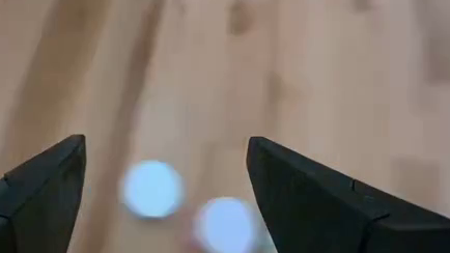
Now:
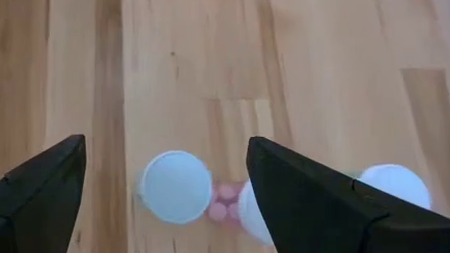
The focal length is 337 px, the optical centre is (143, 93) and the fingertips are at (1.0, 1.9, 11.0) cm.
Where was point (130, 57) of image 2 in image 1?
[148, 99]
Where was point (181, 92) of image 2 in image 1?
[185, 135]
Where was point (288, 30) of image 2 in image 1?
[291, 101]
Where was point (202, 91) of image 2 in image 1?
[204, 138]
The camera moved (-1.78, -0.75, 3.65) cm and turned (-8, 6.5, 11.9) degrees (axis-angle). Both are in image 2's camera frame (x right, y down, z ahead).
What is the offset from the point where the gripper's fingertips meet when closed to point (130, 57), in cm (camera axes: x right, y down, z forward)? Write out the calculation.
In image 1: (148, 99)
Lens distortion: small
Corrected for the turn = (148, 99) rotated by (8, -6.5, -11.9) degrees = (106, 55)
Disparity in x = 106 − 130 = -24 px
Pixels from centre = 106 − 143 = -37 px
Depth = (focal length × move right − pixels from centre × move ahead) ÷ disparity = (337 × (-1.78) − (-37) × 3.65) ÷ (-24) = (-599.86 − (-135.05)) ÷ (-24) = -464.81 ÷ (-24) = 19.4 cm
Right of the camera = (x − centre x) × depth ÷ focal length = (130 − 143) × 19.4 ÷ 337 = -0.7 cm
Down from the camera = (y − centre y) × depth ÷ focal length = (57 − 93) × 19.4 ÷ 337 = -2.1 cm
Offset = (right, down, depth) − fingertips = (-0.7, -2.1, 19.4) − (1.0, 1.9, 11.0) = (-1.7, -4.0, 8.4) cm
Would closing now pinch that exact spot? no
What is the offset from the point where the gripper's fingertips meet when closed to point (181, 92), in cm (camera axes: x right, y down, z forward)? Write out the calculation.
In image 1: (185, 135)
Lens distortion: small
Corrected for the turn = (185, 135) rotated by (8, -6.5, -11.9) degrees = (149, 82)
Disparity in x = 149 − 181 = -32 px
Pixels from centre = 149 − 143 = 6 px
Depth = (focal length × move right − pixels from centre × move ahead) ÷ disparity = (337 × (-1.78) − 6 × 3.65) ÷ (-32) = (-599.86 − 21.9) ÷ (-32) = -621.76 ÷ (-32) = 19.4 cm
Right of the camera = (x − centre x) × depth ÷ focal length = (181 − 143) × 19.4 ÷ 337 = 2.2 cm
Down from the camera = (y − centre y) × depth ÷ focal length = (92 − 93) × 19.4 ÷ 337 = -0.1 cm
Offset = (right, down, depth) − fingertips = (2.2, -0.1, 19.4) − (1.0, 1.9, 11.0) = (1.2, -2.0, 8.4) cm
Would closing now pinch that exact spot? no
